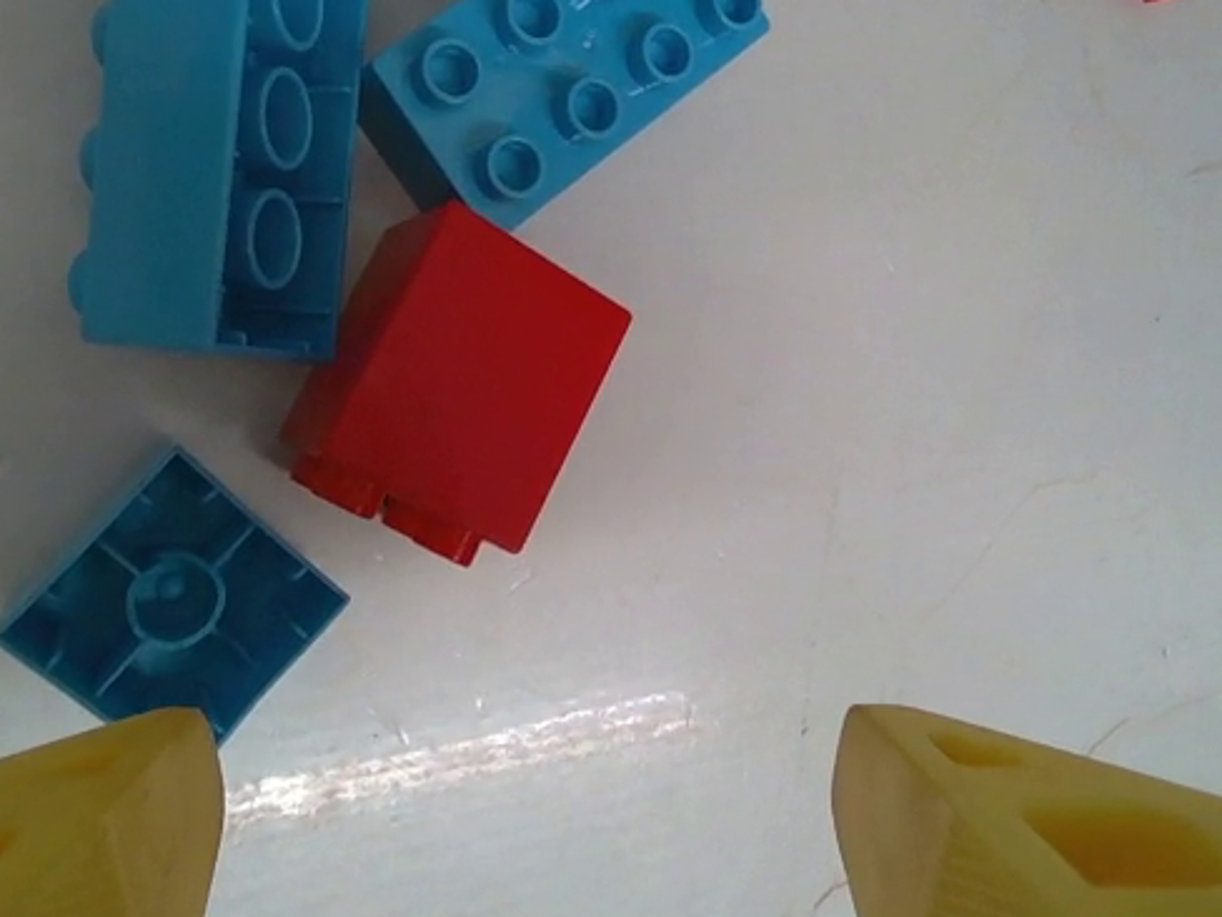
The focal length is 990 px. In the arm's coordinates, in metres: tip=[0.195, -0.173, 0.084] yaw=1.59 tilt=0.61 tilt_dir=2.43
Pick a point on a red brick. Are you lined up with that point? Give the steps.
Red brick: at (462, 382)
Going straight down, the gripper lands at: (339, 607)
Error right in the picture ~ 0.009 m
Error up in the picture ~ 0.037 m
Picture right, in the arm's axes = (cos(yaw), sin(yaw)) = (cos(1.59), sin(1.59)) = (-0.019, 1.000)
Picture up, in the arm's axes = (-sin(yaw), cos(yaw)) = (-1.000, -0.019)
Move = error right * picture right + error up * picture up = 0.009 * (-0.019, 1.000) + 0.037 * (-1.000, -0.019) = (-0.037, 0.008) m
Target = tip + move = (0.195, -0.173) + (-0.037, 0.008) = (0.158, -0.165) m
Length of the move = sqrt((-0.037)**2 + 0.008**2) = 0.038 m
Lined up (within 0.02 m)? 0.038 >= 0.02, so no
